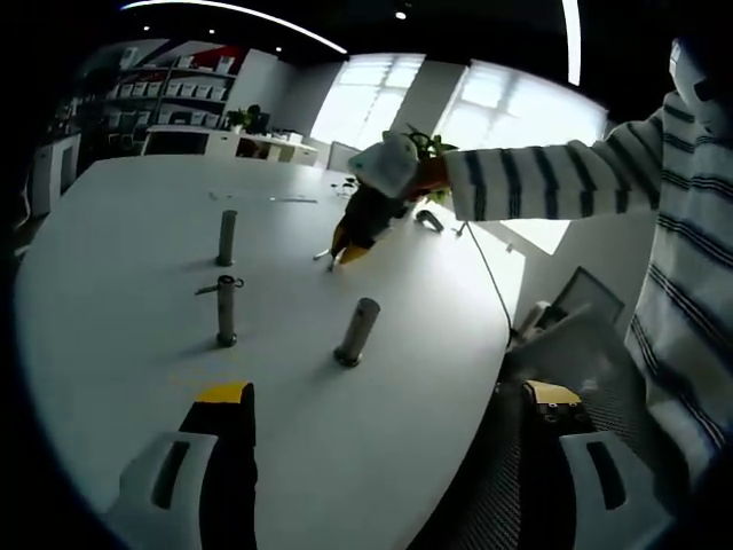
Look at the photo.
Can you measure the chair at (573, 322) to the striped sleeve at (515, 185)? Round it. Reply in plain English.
The vector from the chair at (573, 322) to the striped sleeve at (515, 185) has a length of 21 cm.
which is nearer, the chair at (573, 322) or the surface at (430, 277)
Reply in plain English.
Of the chair at (573, 322) and the surface at (430, 277), nearest the camera position is the chair at (573, 322).
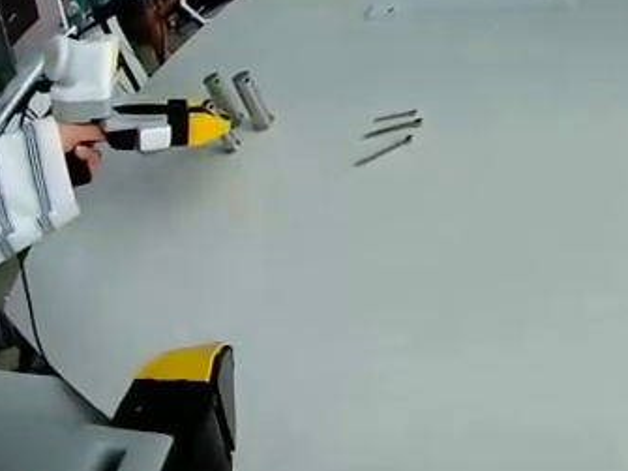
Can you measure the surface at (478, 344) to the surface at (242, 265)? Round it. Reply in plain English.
The vector from the surface at (478, 344) to the surface at (242, 265) has a length of 18 cm.
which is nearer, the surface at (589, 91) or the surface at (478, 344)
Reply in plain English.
Of the surface at (589, 91) and the surface at (478, 344), nearest the camera position is the surface at (478, 344).
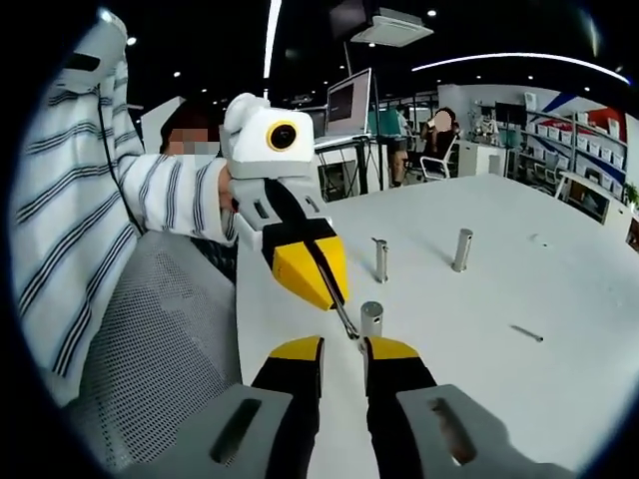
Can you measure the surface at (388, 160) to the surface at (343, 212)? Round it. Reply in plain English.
The vector from the surface at (388, 160) to the surface at (343, 212) has a length of 210 cm.
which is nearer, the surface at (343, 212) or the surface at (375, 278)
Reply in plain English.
Of the surface at (343, 212) and the surface at (375, 278), nearest the camera position is the surface at (375, 278).
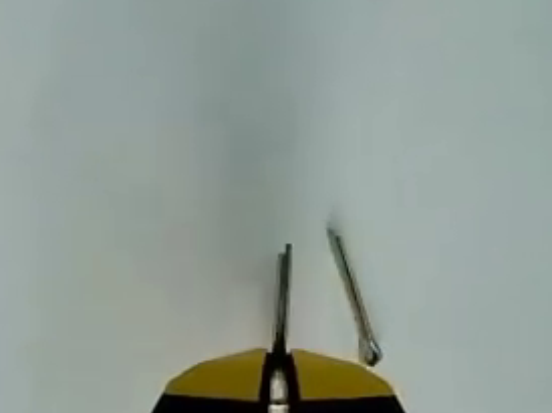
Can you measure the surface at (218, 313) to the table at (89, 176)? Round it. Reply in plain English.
The vector from the surface at (218, 313) to the table at (89, 176) has a length of 6 cm.
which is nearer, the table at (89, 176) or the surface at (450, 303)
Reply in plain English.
Of the table at (89, 176) and the surface at (450, 303), nearest the camera position is the table at (89, 176).
